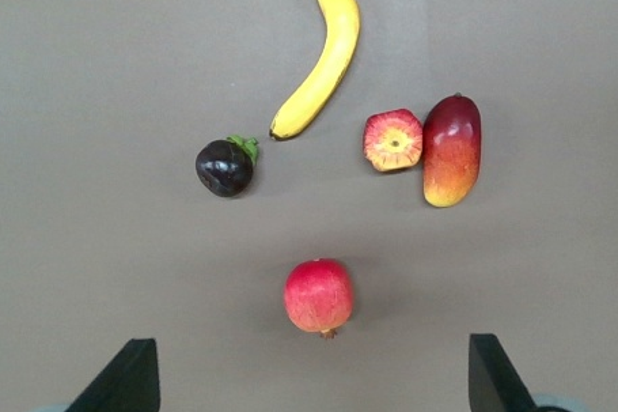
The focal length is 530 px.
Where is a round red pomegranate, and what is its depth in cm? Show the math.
Location: (317, 293)
Edges: (318, 259), (318, 332)
Span in pixels = 332 − 259 = 73 px
True span ≈ 7.9 cm
Distance from the camera = focal length × true span ÷ span in pixels = 530 × 7.9 ÷ 73 = 57.4 cm
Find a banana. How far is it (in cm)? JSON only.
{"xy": [338, 6], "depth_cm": 56.1}
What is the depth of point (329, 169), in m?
0.608
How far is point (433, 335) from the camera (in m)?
0.625
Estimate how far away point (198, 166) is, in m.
0.567
